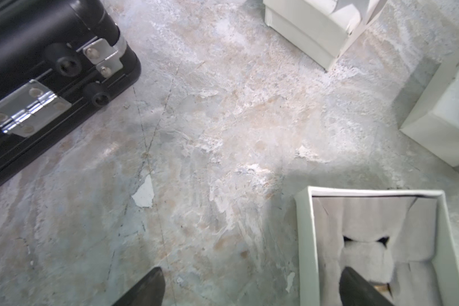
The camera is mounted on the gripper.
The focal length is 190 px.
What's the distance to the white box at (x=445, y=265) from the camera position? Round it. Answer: approx. 0.09 metres
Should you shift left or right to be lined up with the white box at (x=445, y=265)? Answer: right
